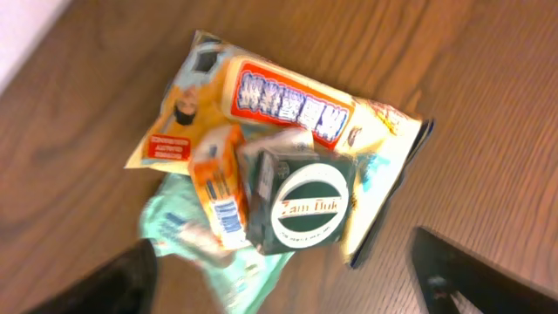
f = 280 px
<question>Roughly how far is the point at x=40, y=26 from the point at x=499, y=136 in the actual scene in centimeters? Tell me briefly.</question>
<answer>Roughly 43.9 cm in a straight line.</answer>
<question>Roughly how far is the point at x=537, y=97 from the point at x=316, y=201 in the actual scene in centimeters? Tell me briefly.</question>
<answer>Roughly 23.8 cm in a straight line.</answer>
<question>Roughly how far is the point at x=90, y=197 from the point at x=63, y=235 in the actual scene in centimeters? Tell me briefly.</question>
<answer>Roughly 4.0 cm in a straight line.</answer>
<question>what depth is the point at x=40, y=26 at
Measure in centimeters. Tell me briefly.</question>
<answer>Estimated at 27.1 cm.</answer>
